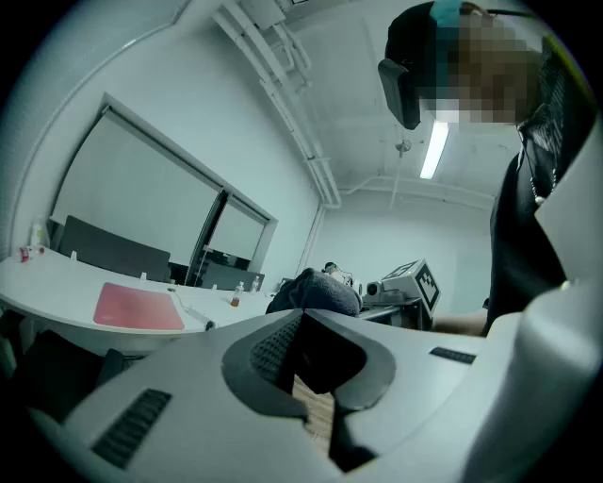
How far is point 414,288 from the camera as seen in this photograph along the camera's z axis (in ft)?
0.533

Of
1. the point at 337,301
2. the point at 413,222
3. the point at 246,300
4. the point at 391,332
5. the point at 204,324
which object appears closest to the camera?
the point at 391,332

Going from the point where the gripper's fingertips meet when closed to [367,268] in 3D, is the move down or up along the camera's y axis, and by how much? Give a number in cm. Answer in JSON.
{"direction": "down", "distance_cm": 38.5}

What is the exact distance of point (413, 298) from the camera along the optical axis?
16.0 cm

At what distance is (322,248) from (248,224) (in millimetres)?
1445

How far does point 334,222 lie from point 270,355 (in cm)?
263.2

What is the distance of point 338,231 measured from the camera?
8.251 ft

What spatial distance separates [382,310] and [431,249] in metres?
2.691

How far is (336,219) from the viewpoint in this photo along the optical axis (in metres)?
2.586

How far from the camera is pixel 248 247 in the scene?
1.568m

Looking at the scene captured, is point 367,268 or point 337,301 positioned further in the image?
point 367,268

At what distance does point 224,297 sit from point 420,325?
1.062 m

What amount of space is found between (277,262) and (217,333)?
5.812ft

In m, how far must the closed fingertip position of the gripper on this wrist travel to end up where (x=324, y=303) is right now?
0.020

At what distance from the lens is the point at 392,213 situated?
2258 mm

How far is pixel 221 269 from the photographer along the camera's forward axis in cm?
102.4

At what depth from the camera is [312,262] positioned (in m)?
2.508

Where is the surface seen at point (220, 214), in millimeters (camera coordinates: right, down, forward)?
(-732, -246, 1188)

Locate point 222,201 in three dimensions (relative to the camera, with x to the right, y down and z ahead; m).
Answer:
(-0.710, -0.368, 1.186)

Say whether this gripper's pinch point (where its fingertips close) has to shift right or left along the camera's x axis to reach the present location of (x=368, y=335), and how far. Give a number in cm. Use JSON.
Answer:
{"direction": "right", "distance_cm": 3.0}

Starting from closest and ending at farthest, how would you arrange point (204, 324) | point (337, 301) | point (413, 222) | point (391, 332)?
point (391, 332) → point (337, 301) → point (204, 324) → point (413, 222)

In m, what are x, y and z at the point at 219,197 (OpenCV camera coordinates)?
(-0.725, -0.393, 1.143)

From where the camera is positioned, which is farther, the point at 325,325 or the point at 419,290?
the point at 419,290

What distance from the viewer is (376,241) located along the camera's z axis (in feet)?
7.382

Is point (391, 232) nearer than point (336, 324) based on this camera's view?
No

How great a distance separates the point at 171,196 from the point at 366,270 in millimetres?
2549

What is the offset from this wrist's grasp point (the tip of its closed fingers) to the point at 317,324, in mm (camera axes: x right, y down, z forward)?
(4, 4, -20)
